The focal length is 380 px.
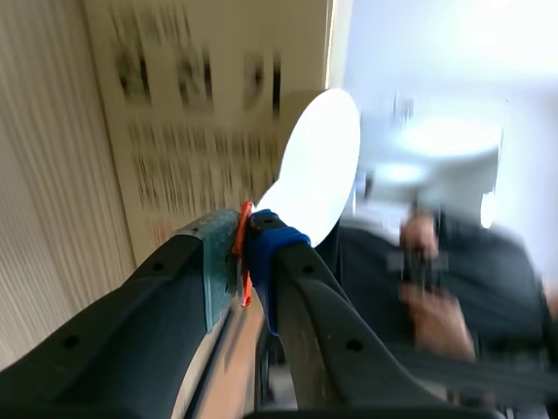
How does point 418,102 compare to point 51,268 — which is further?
point 418,102

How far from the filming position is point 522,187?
7.793 ft

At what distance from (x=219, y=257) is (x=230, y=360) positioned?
0.457 meters

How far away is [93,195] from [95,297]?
5.2cm

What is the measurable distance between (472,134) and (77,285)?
8.857 feet

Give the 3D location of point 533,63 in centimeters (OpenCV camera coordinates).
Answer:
(132.4, -76.0, 196.5)

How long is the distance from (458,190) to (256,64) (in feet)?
9.681

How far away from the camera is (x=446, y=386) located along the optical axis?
0.748 m

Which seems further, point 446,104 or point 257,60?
point 446,104

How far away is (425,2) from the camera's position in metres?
1.656

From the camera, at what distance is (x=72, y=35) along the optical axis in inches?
5.84

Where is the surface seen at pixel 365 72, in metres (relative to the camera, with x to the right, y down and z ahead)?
(0.550, -0.869, 2.423)

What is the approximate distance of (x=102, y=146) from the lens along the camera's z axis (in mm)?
176

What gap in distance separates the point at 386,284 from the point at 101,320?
93.7 centimetres

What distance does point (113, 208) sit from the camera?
19.2 centimetres

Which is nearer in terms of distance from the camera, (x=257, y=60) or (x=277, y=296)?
(x=277, y=296)

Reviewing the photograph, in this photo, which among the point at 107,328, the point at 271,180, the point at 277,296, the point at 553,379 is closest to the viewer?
the point at 107,328

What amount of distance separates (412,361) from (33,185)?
79.5 cm

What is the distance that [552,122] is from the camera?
2.350 metres

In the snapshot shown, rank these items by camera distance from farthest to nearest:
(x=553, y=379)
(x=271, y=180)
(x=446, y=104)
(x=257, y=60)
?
(x=446, y=104), (x=553, y=379), (x=271, y=180), (x=257, y=60)

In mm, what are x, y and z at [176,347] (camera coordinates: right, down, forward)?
(-22, 29, 80)

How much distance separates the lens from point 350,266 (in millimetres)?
968

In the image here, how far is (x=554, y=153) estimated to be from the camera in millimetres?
2342
